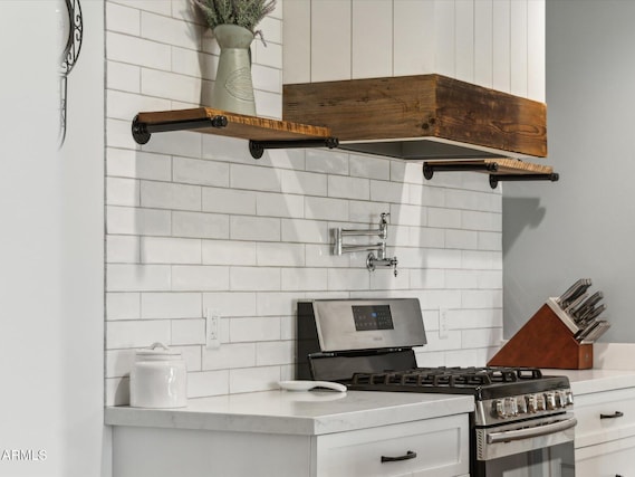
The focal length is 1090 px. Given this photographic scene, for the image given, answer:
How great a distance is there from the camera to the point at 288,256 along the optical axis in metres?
3.69

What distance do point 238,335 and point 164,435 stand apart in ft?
1.94

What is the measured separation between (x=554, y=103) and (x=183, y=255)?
2244 millimetres

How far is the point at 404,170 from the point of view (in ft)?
14.1

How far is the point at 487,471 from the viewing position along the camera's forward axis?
10.8ft

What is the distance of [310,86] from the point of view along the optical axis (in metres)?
3.66

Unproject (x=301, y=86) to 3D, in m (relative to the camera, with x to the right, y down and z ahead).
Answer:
(-0.05, -0.51, 3.67)

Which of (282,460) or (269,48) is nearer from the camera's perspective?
(282,460)

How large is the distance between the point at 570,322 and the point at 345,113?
1526mm

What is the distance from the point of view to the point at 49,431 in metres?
2.87

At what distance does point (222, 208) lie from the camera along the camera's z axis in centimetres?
343

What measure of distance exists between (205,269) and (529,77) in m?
1.49

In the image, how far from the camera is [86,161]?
300 centimetres

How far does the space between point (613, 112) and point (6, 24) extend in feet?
9.30

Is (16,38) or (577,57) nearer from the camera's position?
(16,38)

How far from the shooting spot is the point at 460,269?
461 centimetres

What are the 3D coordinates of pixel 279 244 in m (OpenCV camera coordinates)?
(-0.13, 0.02, 3.66)

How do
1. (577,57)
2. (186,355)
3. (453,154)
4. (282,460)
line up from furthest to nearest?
1. (577,57)
2. (453,154)
3. (186,355)
4. (282,460)

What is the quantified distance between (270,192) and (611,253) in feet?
5.82

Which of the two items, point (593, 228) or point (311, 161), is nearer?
point (311, 161)

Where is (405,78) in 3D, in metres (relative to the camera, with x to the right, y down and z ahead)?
(0.28, -0.51, 3.50)

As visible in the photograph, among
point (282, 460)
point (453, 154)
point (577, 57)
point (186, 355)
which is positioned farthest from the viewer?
point (577, 57)

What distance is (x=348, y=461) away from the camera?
279 cm
